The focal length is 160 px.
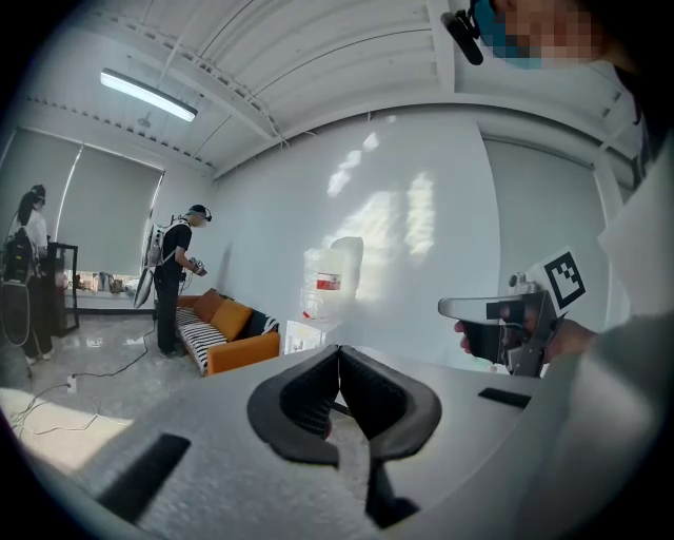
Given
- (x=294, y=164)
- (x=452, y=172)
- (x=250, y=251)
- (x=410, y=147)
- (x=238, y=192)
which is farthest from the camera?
(x=238, y=192)

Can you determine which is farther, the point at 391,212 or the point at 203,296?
the point at 203,296

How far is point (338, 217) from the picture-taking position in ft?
4.231

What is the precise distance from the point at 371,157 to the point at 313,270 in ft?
3.594

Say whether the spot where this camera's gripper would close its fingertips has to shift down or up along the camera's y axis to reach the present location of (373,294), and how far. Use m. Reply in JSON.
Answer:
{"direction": "down", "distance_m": 0.133}

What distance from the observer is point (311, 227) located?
1413 millimetres

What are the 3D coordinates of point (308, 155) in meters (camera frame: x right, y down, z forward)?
(-0.309, -1.265, 1.549)

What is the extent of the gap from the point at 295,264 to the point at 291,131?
5.172 ft

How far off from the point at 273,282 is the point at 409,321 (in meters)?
1.295

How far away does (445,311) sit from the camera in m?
0.182

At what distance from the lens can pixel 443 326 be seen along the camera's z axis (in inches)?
34.12

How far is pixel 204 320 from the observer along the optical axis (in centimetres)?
156.3

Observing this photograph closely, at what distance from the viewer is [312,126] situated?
139.6 cm

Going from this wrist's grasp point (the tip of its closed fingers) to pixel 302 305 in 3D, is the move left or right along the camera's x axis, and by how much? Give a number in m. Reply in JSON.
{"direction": "left", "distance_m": 0.230}

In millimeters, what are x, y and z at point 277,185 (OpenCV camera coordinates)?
(-698, -1002, 1720)

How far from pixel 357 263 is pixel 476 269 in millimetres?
812

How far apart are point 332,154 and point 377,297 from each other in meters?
1.426

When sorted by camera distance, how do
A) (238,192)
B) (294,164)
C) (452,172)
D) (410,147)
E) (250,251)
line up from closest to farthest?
(452,172) < (410,147) < (294,164) < (250,251) < (238,192)

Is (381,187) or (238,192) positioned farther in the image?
(238,192)

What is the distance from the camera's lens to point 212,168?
8.010 feet

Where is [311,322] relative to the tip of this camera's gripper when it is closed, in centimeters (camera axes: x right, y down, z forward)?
(-16.7, 29.6, 88.6)

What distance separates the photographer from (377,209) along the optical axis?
3.747ft

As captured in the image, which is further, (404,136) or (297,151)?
(297,151)

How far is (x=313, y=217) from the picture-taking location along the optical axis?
55.63 inches

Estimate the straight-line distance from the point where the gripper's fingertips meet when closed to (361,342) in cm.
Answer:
111.8

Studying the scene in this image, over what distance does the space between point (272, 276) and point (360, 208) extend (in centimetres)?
109.2

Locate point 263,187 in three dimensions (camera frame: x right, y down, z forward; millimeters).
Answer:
(-939, -1064, 1845)
